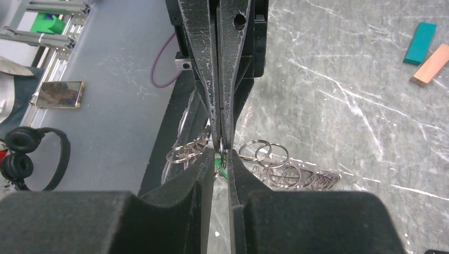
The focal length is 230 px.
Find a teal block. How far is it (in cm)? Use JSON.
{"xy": [415, 55], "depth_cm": 39.5}
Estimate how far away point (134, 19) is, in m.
0.631
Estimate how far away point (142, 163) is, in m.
0.508
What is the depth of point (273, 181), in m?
0.421
